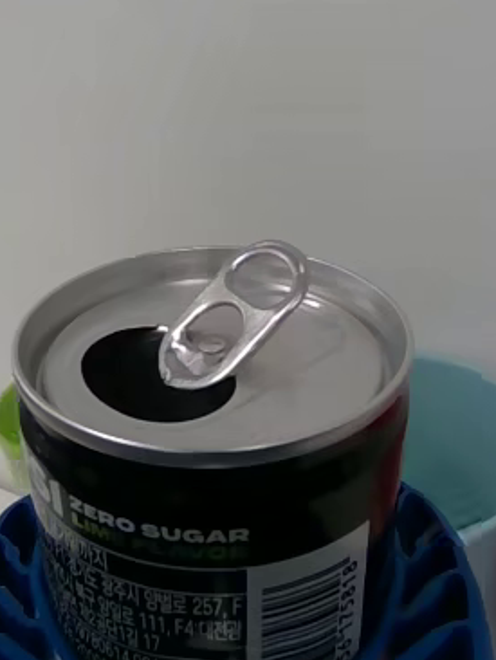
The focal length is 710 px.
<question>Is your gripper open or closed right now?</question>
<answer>The blue fingers are partly open, spread around the can.</answer>
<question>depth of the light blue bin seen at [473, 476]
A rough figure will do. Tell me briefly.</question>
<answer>37 centimeters.</answer>
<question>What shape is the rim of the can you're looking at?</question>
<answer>Round.</answer>
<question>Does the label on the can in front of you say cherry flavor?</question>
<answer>No, it says lime flavor.</answer>
